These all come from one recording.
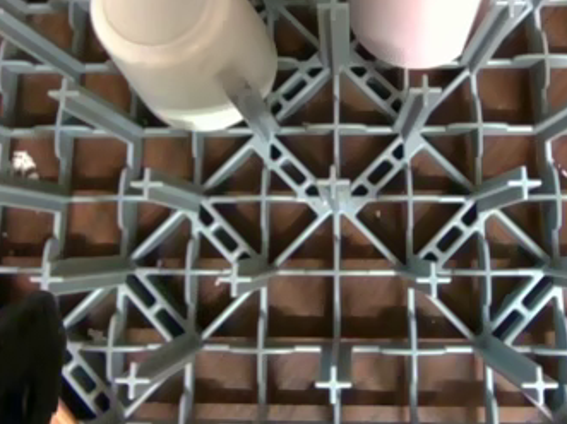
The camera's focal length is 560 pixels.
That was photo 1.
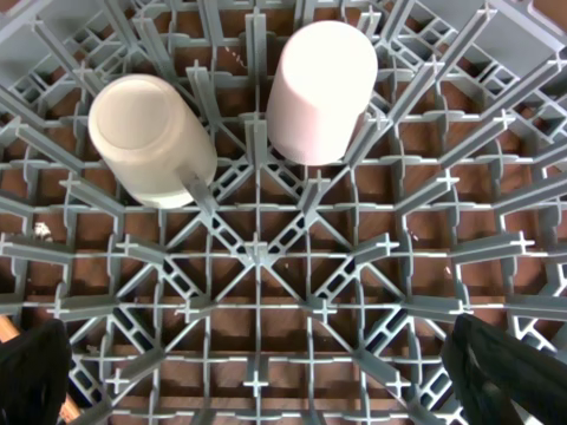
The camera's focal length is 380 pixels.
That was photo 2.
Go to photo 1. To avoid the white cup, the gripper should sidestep right.
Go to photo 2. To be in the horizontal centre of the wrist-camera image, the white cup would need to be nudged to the right.
